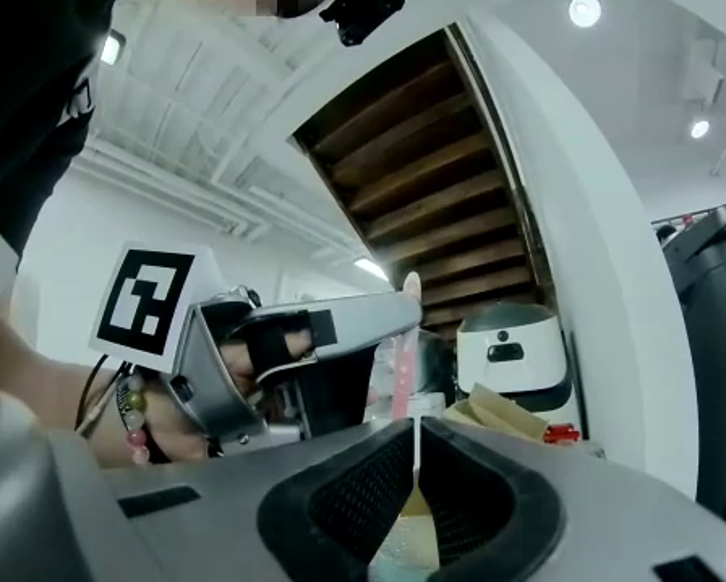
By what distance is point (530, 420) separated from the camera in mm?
624

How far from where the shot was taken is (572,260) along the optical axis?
61.1 centimetres

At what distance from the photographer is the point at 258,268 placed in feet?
8.78

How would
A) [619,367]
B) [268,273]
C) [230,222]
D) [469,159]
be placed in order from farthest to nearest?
1. [268,273]
2. [230,222]
3. [469,159]
4. [619,367]

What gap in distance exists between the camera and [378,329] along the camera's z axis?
0.469 ft

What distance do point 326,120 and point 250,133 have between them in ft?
1.77

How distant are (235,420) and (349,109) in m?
1.92

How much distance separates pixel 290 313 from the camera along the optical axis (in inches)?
5.01

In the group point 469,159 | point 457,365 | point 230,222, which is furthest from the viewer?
point 230,222

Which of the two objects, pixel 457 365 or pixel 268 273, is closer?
pixel 457 365

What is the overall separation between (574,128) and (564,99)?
11.1cm

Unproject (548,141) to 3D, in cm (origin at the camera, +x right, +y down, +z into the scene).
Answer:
(45.3, -39.5, 45.5)

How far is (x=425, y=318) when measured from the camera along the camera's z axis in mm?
2388

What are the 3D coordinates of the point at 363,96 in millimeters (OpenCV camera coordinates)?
(-50, -1300, 1417)

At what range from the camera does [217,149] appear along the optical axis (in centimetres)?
185.5

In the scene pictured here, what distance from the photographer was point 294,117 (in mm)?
1414

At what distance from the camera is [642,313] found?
216 mm

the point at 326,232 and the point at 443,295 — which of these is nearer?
the point at 443,295

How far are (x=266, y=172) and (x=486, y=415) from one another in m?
2.39

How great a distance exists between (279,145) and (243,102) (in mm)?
432

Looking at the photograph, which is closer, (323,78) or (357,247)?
(323,78)

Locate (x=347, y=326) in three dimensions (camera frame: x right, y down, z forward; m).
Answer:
(-0.009, 0.020, 0.136)

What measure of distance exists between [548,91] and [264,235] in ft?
9.42
